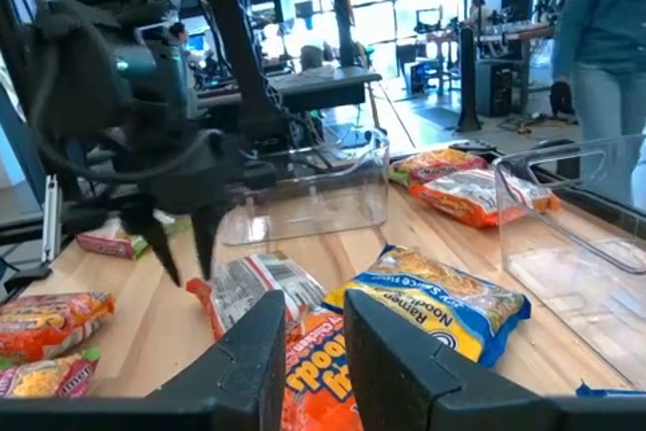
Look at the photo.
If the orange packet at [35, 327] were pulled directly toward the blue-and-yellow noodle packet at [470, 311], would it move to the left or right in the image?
right
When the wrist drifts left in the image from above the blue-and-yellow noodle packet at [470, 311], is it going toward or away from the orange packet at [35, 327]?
toward
